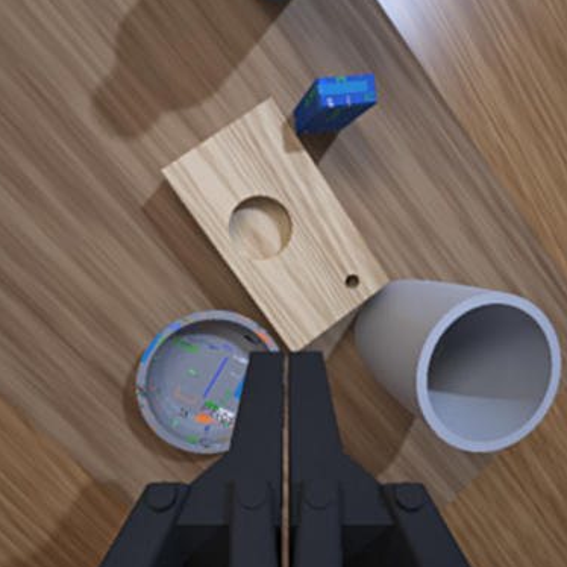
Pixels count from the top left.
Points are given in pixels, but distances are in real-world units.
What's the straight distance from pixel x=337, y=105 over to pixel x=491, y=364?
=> 0.16 meters
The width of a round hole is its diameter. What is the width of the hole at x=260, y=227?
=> 0.03 meters
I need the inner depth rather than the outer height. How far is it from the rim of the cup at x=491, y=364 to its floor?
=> 0.08 meters
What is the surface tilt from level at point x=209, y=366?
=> 0°
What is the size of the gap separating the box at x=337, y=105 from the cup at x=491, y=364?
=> 0.10 meters
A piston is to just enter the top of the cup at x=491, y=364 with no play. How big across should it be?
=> 0.06 meters
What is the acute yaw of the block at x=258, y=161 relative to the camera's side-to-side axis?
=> 55°
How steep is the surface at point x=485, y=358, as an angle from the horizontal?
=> 88°
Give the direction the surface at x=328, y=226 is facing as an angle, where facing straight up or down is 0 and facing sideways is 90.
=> 0°
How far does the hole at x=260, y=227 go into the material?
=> 0.01 meters
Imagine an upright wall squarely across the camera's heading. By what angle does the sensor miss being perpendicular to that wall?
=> 13°
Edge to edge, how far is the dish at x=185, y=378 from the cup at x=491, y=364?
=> 0.05 meters
